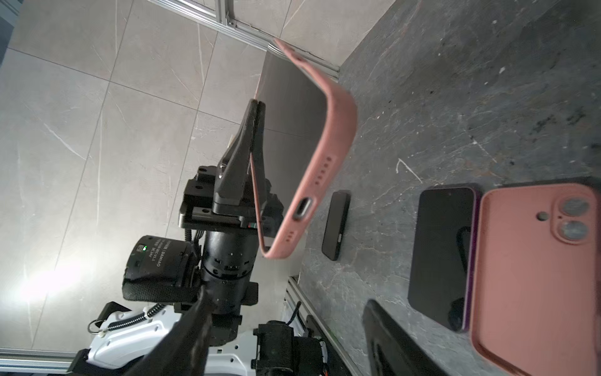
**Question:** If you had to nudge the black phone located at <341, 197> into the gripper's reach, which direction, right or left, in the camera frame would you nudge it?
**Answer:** left

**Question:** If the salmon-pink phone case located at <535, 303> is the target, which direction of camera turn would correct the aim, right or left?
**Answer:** right

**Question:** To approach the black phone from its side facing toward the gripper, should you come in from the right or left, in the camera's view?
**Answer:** left

